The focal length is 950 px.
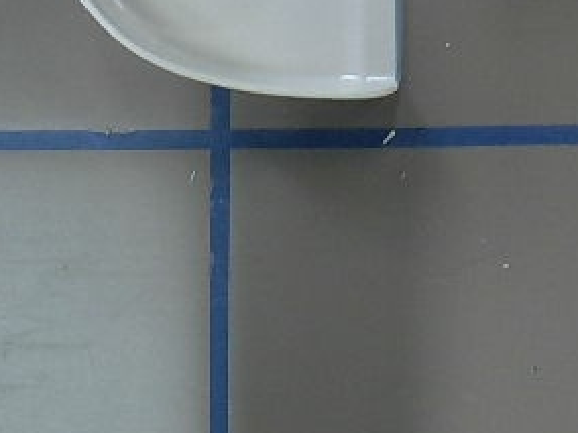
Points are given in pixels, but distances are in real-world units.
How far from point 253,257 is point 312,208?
3.8 cm

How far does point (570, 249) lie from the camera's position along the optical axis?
49.4cm

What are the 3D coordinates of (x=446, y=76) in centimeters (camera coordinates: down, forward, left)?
(-6.6, 48.0, -7.4)

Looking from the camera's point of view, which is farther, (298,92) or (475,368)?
(475,368)

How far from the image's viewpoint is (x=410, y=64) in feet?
1.567

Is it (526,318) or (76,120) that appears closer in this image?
(76,120)

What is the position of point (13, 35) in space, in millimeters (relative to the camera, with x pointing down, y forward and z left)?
(-87, 457, 133)

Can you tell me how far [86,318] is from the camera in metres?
0.472

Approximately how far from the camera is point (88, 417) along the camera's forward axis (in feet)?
1.566

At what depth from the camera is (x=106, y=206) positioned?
46.8 cm

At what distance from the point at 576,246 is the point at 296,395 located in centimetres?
15.7

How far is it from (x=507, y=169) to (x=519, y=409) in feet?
0.403

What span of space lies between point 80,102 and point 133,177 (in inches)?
1.75

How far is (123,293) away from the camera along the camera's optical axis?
47.3cm

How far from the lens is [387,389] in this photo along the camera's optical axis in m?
0.492

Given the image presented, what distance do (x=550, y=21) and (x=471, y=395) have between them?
0.186 meters

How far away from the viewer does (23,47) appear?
458 mm

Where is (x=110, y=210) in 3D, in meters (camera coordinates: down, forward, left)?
(-0.003, 0.469, 0.088)

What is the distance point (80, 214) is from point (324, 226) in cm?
12.1

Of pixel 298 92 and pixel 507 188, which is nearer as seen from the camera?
pixel 298 92

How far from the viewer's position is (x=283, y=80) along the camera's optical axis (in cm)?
46.5
